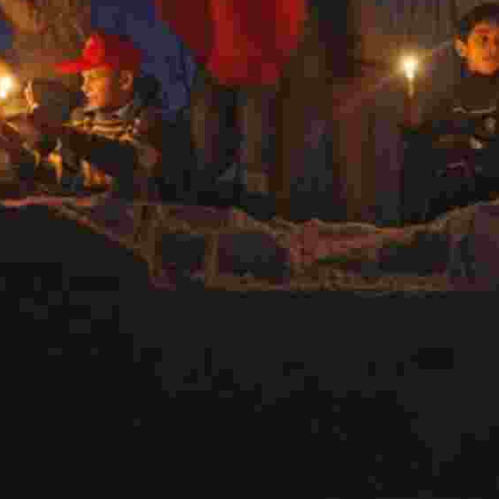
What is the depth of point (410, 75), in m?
3.70
